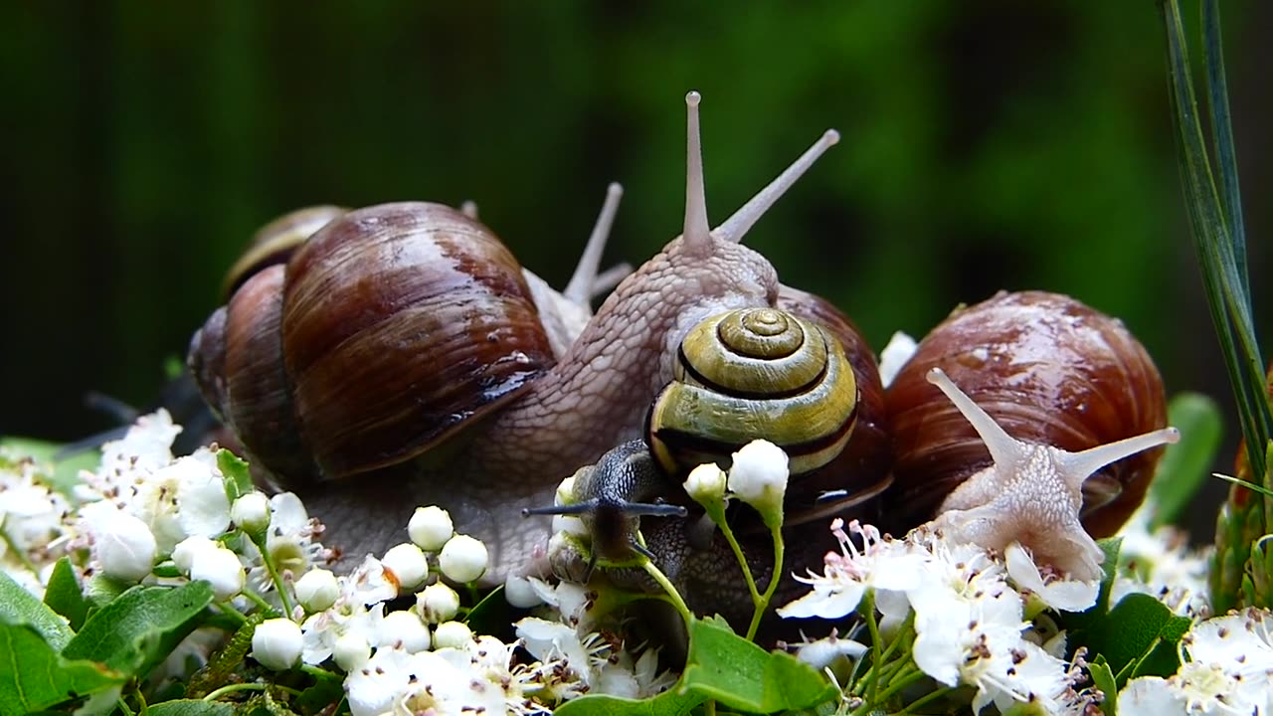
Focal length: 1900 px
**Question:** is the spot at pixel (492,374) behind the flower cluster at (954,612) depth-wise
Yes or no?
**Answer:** Yes

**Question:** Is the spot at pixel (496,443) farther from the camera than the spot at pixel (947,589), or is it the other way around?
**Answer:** The spot at pixel (496,443)

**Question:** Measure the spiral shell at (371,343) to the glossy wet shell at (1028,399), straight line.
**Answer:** 3.1 inches

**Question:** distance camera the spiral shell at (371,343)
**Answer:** 8.9 inches

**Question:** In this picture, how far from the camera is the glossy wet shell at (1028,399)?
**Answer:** 8.8 inches

